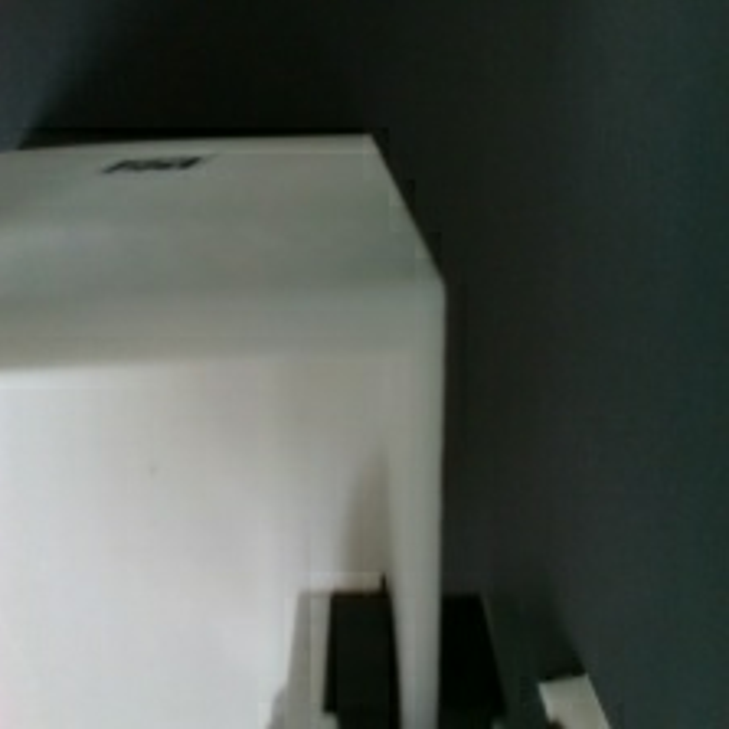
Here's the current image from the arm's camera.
(1) If I'm looking through this camera, how far away is point [701, 393], in inches? Answer in JSON.
Solution: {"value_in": 7.6}
(2) Compute the depth of point [459, 367] in camera coordinates. Answer in inches. Answer in JSON.
Solution: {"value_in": 7.3}
(3) Depth estimate for point [423, 57], please. Answer in inches. Answer in JSON.
Solution: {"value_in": 6.6}
(4) point [632, 642] or point [648, 233] nearer to camera
Answer in JSON.
Solution: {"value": "point [648, 233]"}
(5) Measure point [701, 393] to point [423, 57], straight line. Answer in inches. Answer in JSON.
Solution: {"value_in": 5.0}
(6) Quick one: depth of point [675, 341], in inches? Answer in JSON.
Solution: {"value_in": 7.4}
